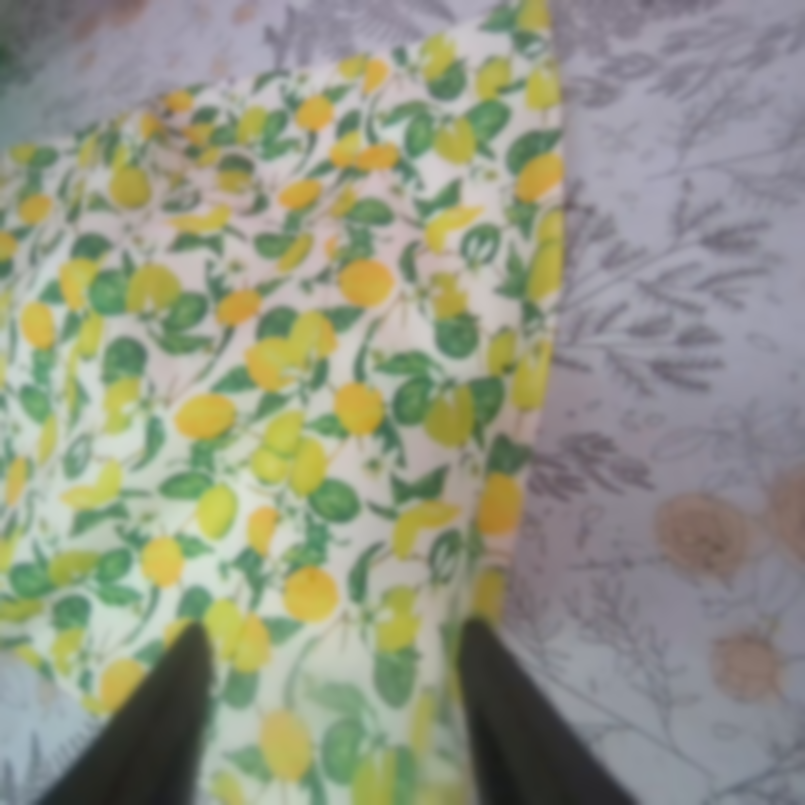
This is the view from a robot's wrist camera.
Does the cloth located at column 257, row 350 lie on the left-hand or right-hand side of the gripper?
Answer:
left
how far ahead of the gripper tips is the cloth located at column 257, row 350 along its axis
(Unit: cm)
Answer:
12.8
